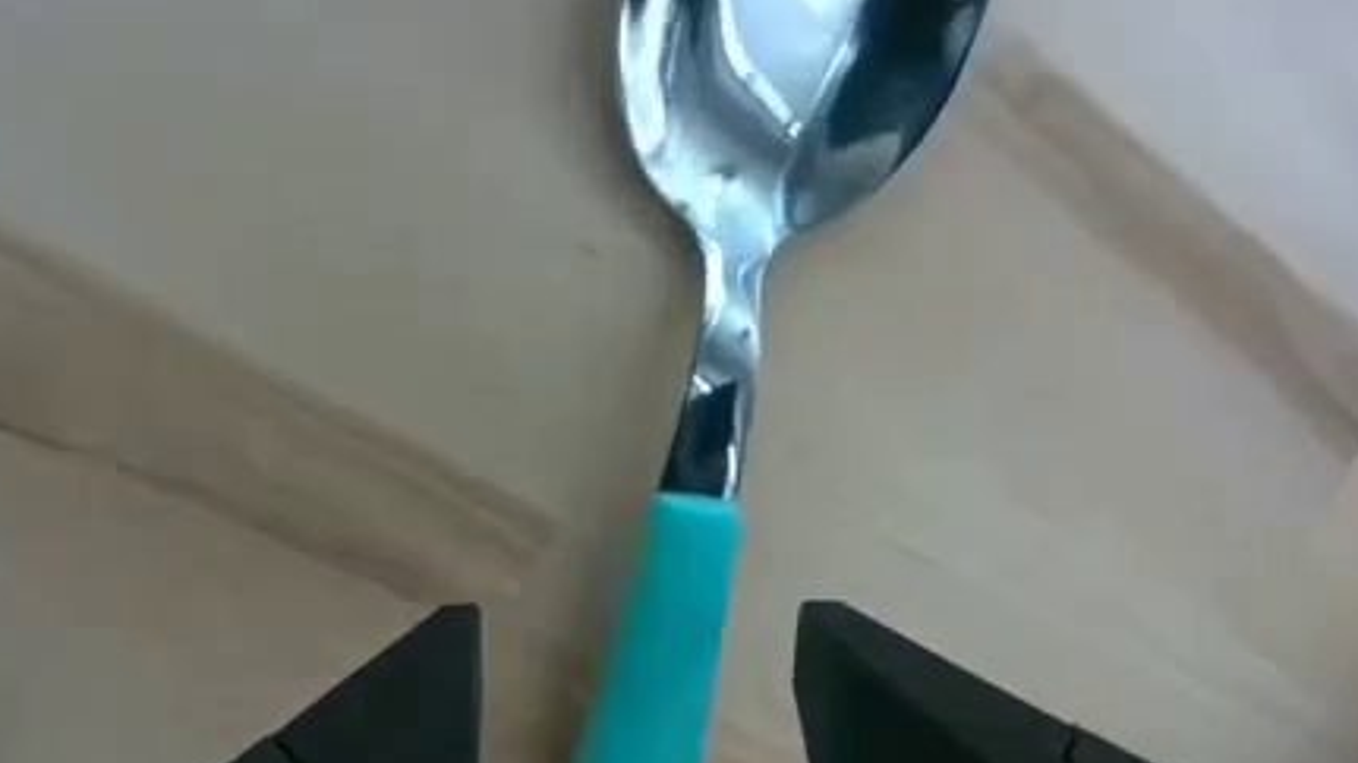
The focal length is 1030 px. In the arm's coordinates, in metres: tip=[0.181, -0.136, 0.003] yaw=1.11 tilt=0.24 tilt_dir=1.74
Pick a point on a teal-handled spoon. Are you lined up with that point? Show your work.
Teal-handled spoon: pixel (672, 632)
Where the gripper would land: (647, 636)
Offset right in the picture ≈ 0.003 m
Offset up in the picture ≈ 0.000 m
Picture right, in the arm's axes = (cos(yaw), sin(yaw)) = (cos(1.11), sin(1.11)) = (0.445, 0.896)
Picture up, in the arm's axes = (-sin(yaw), cos(yaw)) = (-0.896, 0.445)
Move = offset right × picture right + offset up × picture up = 0.003 × (0.445, 0.896) + 0.000 × (-0.896, 0.445) = (0.001, 0.003) m
Goal = tip + move = (0.181, -0.136) + (0.001, 0.003) = (0.182, -0.133) m
Distance to move = √(0.001² + 0.003²) = 0.003 m
Lined up (within 0.02 m)? 0.003 < 0.02, so yes
